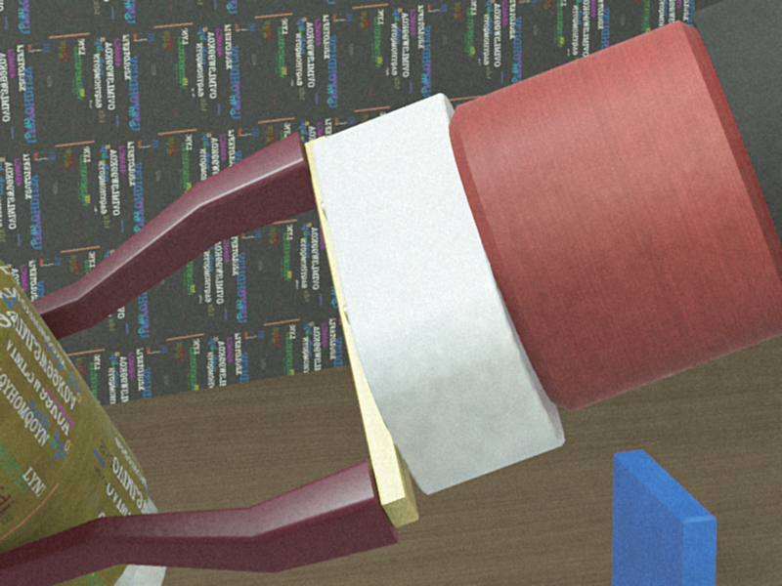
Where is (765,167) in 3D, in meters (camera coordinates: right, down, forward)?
(0.077, -0.026, 0.509)

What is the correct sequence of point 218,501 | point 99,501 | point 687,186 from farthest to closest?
point 218,501 > point 99,501 > point 687,186

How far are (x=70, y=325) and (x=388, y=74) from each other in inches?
133.21

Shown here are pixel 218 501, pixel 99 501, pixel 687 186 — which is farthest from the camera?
pixel 218 501

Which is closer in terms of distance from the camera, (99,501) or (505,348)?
(505,348)

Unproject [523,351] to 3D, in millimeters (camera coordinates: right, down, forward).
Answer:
(28, 12, 522)

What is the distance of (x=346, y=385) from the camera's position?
3.960 metres

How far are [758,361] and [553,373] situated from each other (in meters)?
3.566

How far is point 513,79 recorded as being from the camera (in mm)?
4057

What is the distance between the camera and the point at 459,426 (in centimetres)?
51.9

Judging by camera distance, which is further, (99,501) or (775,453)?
(775,453)

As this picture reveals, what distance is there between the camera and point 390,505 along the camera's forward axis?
20.17 inches

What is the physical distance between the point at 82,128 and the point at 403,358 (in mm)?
3281

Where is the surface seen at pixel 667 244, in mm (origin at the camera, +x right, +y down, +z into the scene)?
(57, -10, 513)

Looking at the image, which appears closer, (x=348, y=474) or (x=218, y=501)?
(x=348, y=474)

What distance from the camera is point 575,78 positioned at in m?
0.531

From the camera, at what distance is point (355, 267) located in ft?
1.745

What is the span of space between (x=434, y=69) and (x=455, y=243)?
11.418 ft

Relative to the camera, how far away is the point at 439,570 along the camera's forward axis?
3.236 metres

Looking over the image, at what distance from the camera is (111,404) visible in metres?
3.883

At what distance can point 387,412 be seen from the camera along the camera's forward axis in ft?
1.691

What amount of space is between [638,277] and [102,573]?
0.143 metres

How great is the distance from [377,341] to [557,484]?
3.032 metres
